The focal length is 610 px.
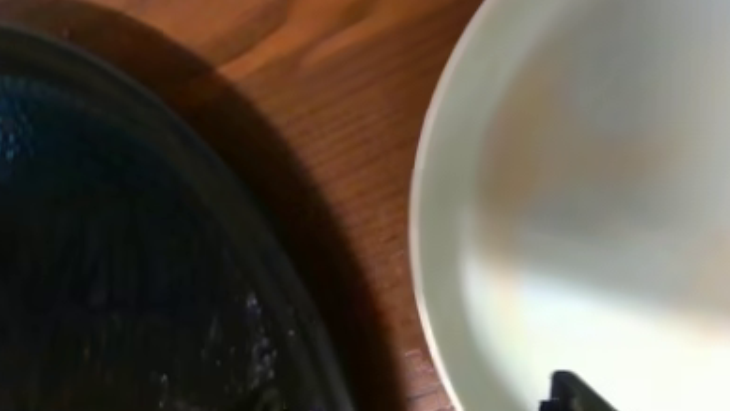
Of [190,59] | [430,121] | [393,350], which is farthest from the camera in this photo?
[190,59]

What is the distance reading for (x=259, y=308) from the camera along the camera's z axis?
192 mm

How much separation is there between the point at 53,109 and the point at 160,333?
0.286 feet

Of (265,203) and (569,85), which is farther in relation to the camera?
(265,203)

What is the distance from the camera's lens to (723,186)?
0.499 feet

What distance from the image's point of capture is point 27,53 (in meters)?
0.21

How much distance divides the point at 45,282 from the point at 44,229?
0.02 m

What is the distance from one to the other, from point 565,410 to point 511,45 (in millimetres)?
103

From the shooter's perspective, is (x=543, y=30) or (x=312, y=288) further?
(x=312, y=288)

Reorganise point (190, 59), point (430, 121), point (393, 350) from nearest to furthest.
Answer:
point (430, 121), point (393, 350), point (190, 59)

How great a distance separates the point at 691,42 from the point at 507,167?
58 millimetres

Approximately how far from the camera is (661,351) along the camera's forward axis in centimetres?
15.5

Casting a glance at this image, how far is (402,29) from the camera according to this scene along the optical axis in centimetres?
18.6

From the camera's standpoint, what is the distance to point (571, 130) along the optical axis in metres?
0.16

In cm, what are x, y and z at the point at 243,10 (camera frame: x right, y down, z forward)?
(-4.0, -6.5, 20.4)

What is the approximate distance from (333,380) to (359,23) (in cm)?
10.8

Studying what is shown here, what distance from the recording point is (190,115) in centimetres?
20.9

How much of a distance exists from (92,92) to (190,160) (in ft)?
0.15

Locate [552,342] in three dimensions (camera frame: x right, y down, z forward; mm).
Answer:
(51, 37, 163)

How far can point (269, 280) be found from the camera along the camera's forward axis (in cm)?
18.6

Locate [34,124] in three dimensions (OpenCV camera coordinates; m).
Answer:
(-0.117, -0.029, 0.223)

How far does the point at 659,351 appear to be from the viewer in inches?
6.12

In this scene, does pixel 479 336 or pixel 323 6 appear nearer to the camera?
pixel 479 336
